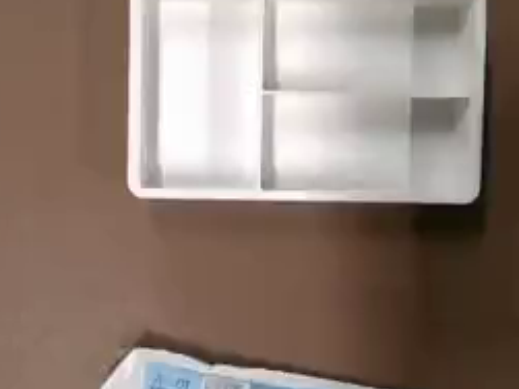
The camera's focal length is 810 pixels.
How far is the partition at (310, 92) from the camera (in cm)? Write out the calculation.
Physical span ≈ 24.1 cm
Opposite edges: (129, 88), (485, 96)
Span in the image = √((485 − 129)² + (96 − 88)²) = 356 px
Distance = focal length × physical span / span in the image = 810 × 24.1 / 356 = 54.8 cm
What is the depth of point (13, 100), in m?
0.567
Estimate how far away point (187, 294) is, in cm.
57.4
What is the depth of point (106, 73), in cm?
56.6
